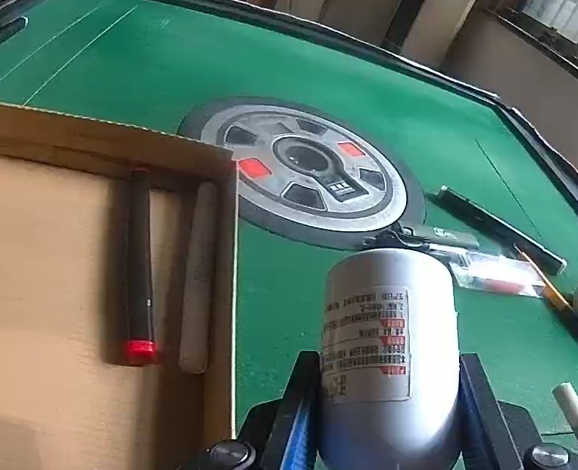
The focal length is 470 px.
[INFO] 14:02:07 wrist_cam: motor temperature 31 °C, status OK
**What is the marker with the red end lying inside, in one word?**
Box

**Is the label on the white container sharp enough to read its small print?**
No, it's too blurry

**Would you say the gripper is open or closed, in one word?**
Closed

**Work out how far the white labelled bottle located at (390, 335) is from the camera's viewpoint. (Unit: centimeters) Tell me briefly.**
Estimated at 8.5 cm.

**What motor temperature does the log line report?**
31 °C

